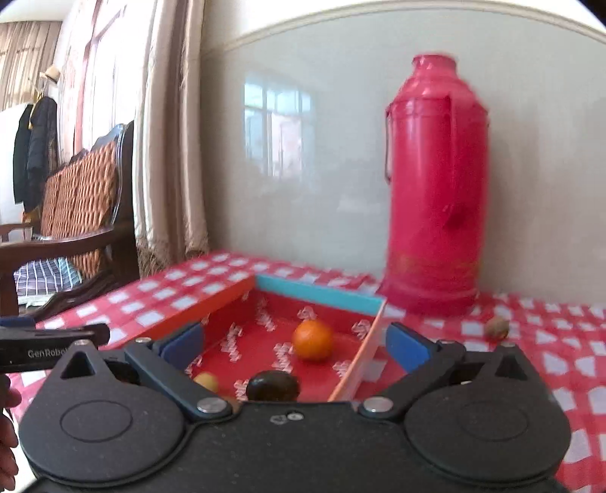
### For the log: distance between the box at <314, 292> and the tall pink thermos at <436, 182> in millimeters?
I'd say 195 mm.

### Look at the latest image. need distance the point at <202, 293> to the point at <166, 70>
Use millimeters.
It comes to 562 mm.

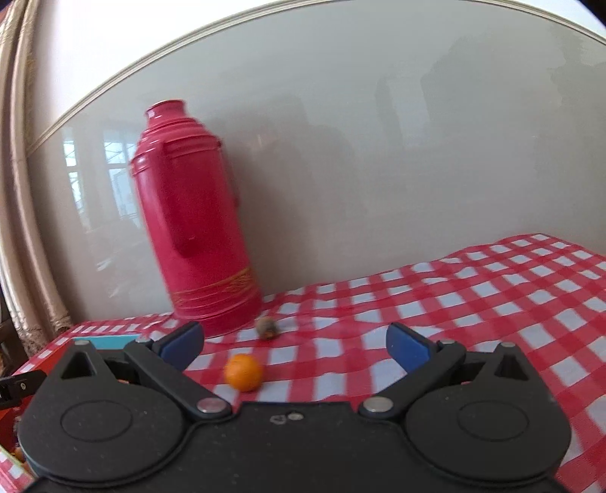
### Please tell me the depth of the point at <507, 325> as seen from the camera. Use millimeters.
Maybe 233 mm.

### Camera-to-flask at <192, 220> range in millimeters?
Somewhere near 355 mm.

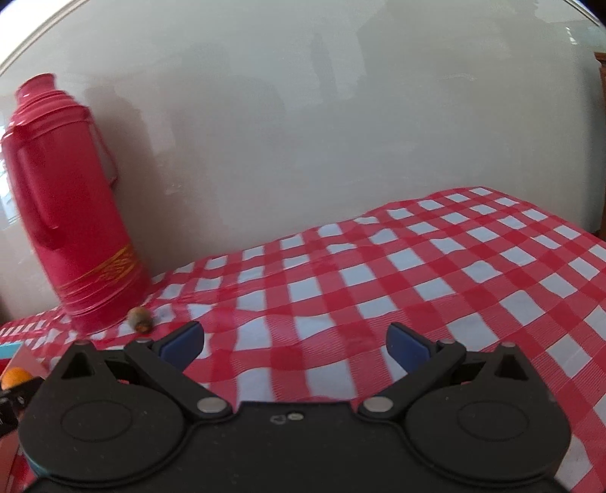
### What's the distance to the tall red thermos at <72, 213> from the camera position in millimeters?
Its depth is about 254 mm.

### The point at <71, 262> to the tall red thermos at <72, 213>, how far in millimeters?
They're about 60 mm apart.

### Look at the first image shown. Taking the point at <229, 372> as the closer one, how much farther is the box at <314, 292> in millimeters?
Estimated 66 mm.

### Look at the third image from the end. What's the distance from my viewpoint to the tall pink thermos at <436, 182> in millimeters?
I'd say 296 mm.

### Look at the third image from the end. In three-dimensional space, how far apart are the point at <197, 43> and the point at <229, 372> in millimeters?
740 mm or so.

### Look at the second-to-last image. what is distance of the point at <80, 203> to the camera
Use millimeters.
I'd estimate 543 mm.

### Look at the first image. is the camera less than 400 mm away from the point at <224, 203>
no

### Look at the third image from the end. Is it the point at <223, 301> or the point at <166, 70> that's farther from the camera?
It's the point at <166, 70>.

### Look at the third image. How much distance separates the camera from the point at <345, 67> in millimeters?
Looks like 344 mm.

